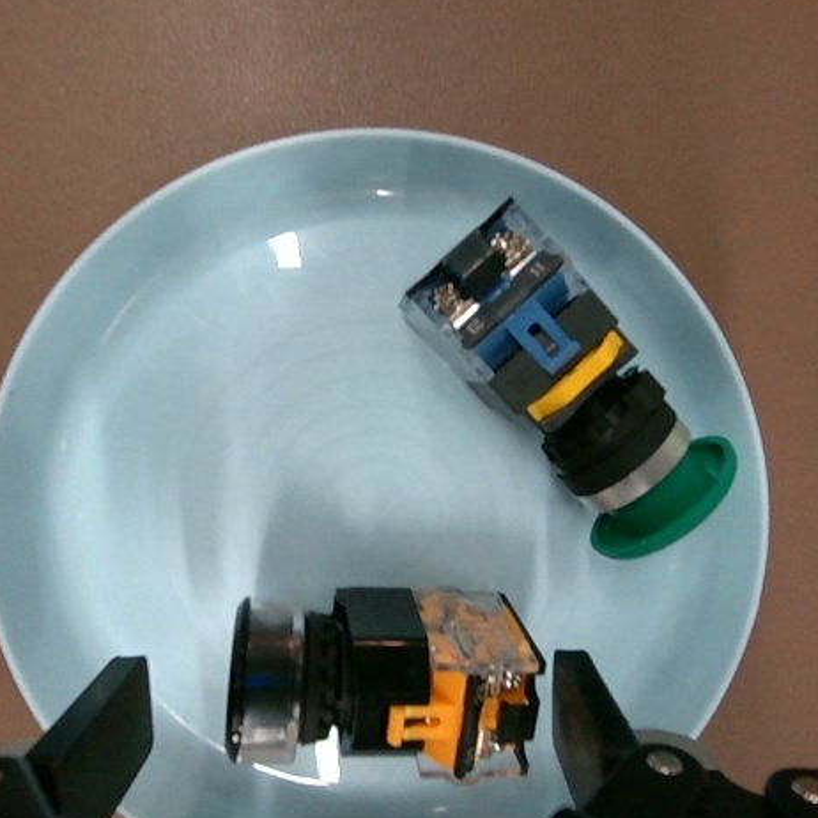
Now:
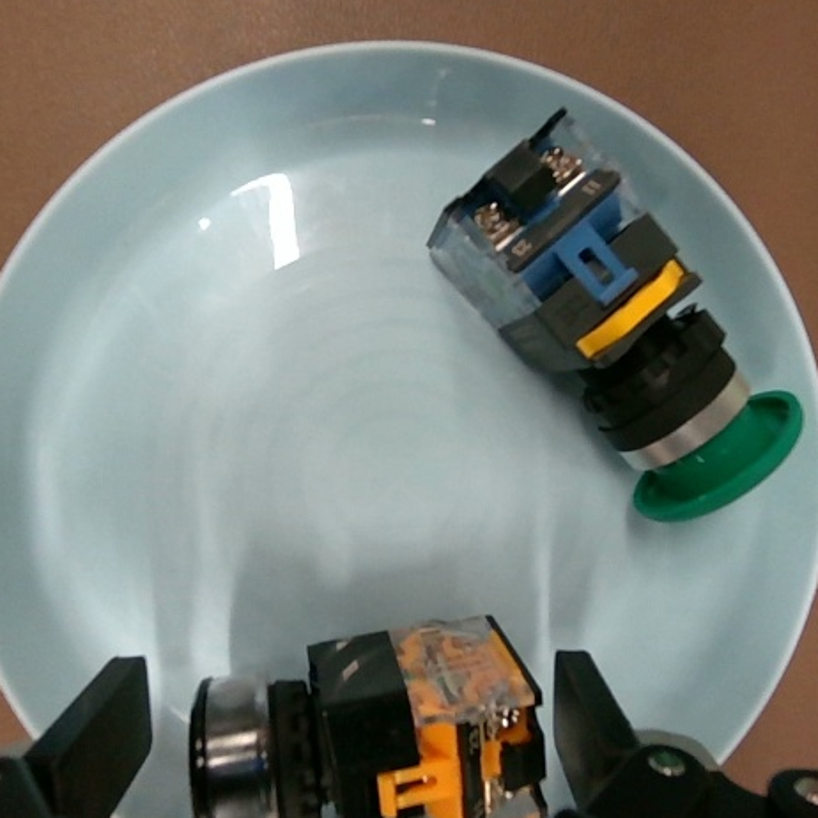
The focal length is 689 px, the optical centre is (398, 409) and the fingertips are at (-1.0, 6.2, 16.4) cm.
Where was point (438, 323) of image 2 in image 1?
[412, 372]
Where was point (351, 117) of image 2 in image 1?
[329, 193]
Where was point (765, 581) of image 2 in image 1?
[715, 599]
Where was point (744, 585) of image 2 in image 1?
[695, 606]
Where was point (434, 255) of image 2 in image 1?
[405, 316]
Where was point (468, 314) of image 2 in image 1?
[439, 365]
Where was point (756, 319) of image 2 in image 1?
[699, 368]
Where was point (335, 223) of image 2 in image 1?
[318, 284]
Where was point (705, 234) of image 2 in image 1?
[652, 295]
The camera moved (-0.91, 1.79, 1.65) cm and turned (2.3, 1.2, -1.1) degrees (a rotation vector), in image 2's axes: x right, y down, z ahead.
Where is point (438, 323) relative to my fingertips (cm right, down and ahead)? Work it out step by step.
Match in image 1: (412, 372)
Lens distortion: small
Corrected for the turn = (412, 372) rotated by (-2.3, -1.2, 1.1) degrees = (398, 400)
Shift in y = 400 - 323 = 77 px
Pixels from centre = 400 - 409 = -9 px
Depth = (focal length * move down - pixels from centre * move ahead) / shift = (689 * 1.79 - (-9) * 1.65) / 77 = (1233.31 - (-14.85)) / 77 = 1248.16 / 77 = 16.2 cm
Right of the camera = (x - centre x) * depth / focal length = (438 - 398) * 16.2 / 689 = 0.9 cm
Down from the camera = (y - centre y) * depth / focal length = (323 - 409) * 16.2 / 689 = -2.0 cm
Offset = (right, down, depth) - fingertips = (0.9, -2.0, 16.2) - (-1.0, 6.2, 16.4) = (1.9, -8.2, -0.2) cm
Is that point where the fingertips would close? no
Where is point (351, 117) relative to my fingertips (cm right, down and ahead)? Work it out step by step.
Match in image 1: (329, 193)
Lens distortion: small
Corrected for the turn = (329, 193) rotated by (-2.3, -1.2, 1.1) degrees = (319, 221)
Shift in y = 221 - 117 = 104 px
Pixels from centre = 221 - 409 = -188 px
Depth = (focal length * move down - pixels from centre * move ahead) / shift = (689 * 1.79 - (-188) * 1.65) / 104 = (1233.31 - (-310.2)) / 104 = 1543.51 / 104 = 14.8 cm
Right of the camera = (x - centre x) * depth / focal length = (351 - 398) * 14.8 / 689 = -1.0 cm
Down from the camera = (y - centre y) * depth / focal length = (117 - 409) * 14.8 / 689 = -6.3 cm
Offset = (right, down, depth) - fingertips = (-1.0, -6.3, 14.8) - (-1.0, 6.2, 16.4) = (0.0, -12.5, -1.6) cm
Is that point where the fingertips would close? no
